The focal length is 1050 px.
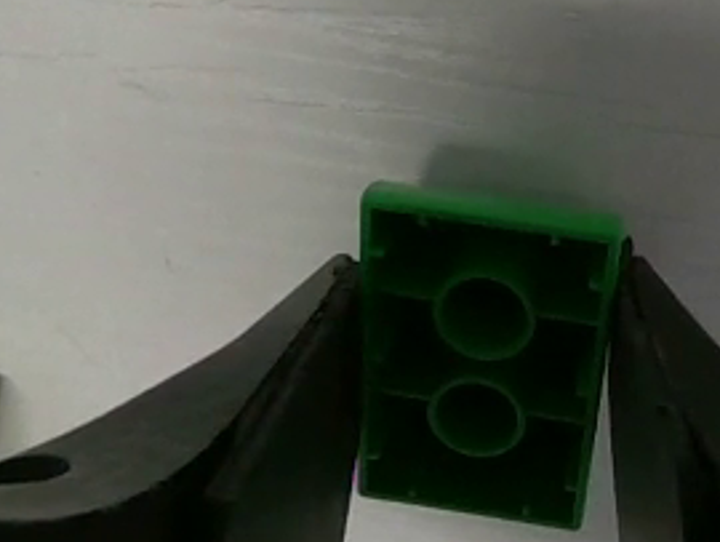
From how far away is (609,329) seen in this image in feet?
0.427

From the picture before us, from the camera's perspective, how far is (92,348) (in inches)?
7.35

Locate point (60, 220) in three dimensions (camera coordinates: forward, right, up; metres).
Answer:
(0.173, -0.046, 0.008)

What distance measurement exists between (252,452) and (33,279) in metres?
0.105

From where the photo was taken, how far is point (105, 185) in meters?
0.167

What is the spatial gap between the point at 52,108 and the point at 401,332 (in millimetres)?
64

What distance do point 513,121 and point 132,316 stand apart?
0.246 feet

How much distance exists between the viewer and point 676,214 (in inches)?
5.53

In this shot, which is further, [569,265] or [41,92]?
[41,92]

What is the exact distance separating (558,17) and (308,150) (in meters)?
0.042

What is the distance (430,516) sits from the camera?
0.185 metres

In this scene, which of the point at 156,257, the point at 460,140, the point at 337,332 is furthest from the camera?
the point at 156,257

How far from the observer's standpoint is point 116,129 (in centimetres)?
16.1

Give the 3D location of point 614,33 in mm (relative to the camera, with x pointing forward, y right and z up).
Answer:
(129, 32, 30)

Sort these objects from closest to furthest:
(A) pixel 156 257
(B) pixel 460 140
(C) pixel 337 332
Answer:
(C) pixel 337 332 < (B) pixel 460 140 < (A) pixel 156 257

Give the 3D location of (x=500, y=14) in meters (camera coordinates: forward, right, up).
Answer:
(0.133, 0.018, 0.033)

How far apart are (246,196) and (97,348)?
44 millimetres

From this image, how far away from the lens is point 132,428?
92mm

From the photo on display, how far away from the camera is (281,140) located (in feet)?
0.501

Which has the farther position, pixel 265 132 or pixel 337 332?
pixel 265 132

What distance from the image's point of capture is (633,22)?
0.127 meters

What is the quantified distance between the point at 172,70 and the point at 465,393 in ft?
0.201

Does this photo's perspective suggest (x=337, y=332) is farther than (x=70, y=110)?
No
